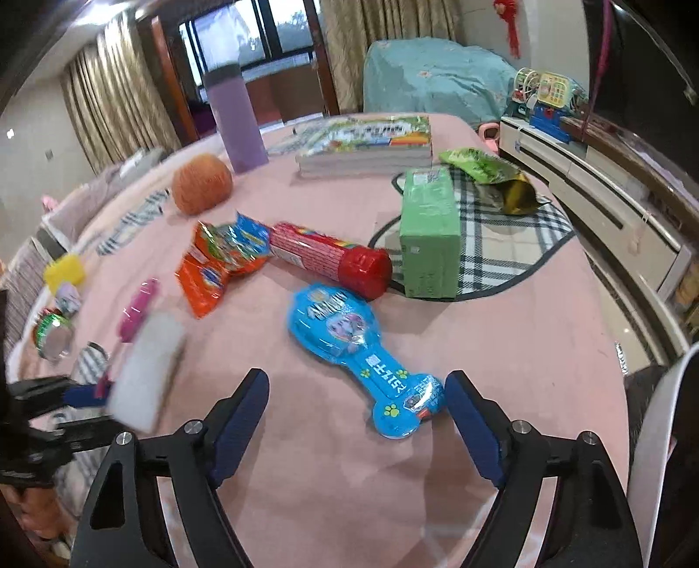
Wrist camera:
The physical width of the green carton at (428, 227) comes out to 0.03 metres.
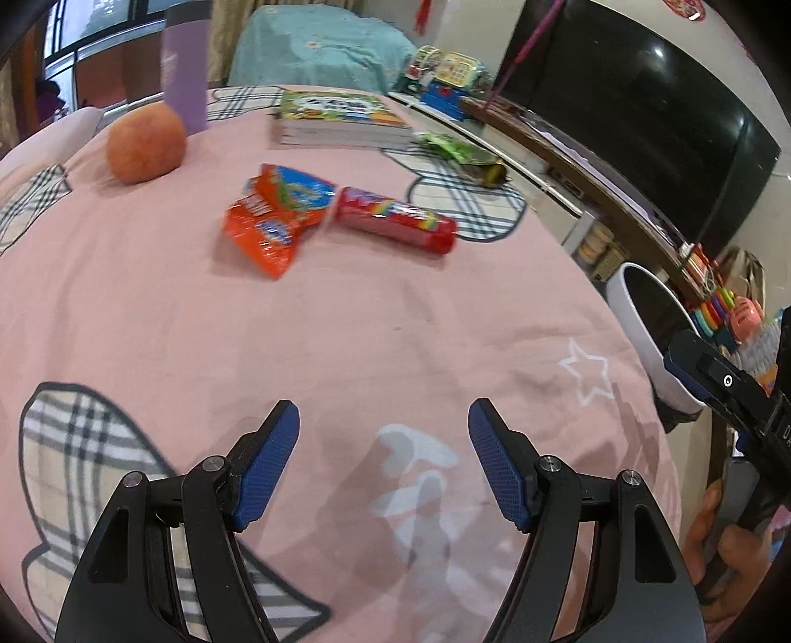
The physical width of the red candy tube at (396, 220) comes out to 0.03 metres.
